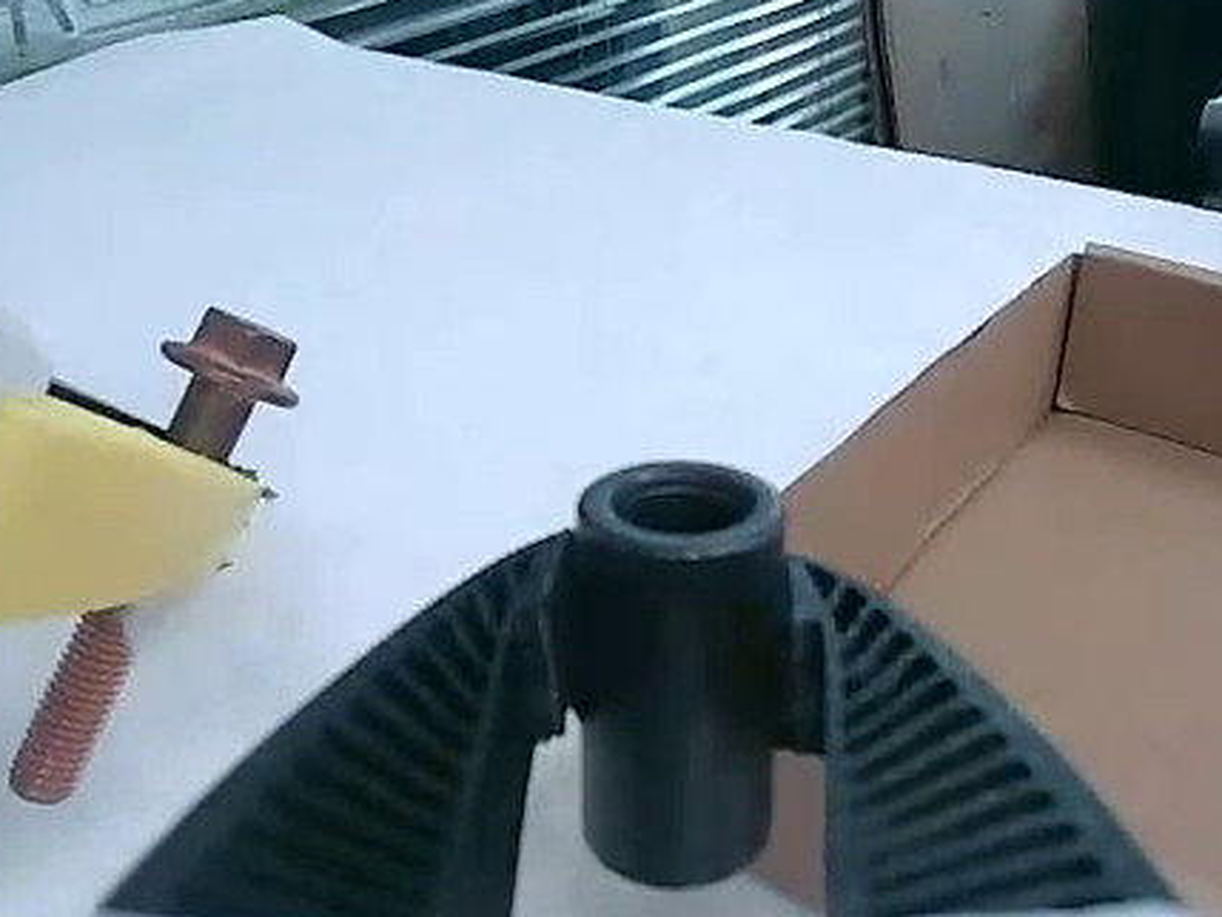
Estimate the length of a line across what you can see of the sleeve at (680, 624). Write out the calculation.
Physical size: about 4.2 cm
Edges: (680, 462), (680, 887)
Size in the image = 887 - 462 = 425 px
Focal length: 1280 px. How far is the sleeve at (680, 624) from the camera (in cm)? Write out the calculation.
Depth = focal length * physical size / size in the image = 1280 * 4.2 / 425 = 12.6 cm
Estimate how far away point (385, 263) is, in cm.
41.3
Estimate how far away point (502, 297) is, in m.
0.387
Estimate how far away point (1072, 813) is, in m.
0.091
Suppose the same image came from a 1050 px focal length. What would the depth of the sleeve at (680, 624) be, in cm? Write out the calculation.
Depth = focal length * physical size / size in the image = 1050 * 4.2 / 425 = 10.4 cm
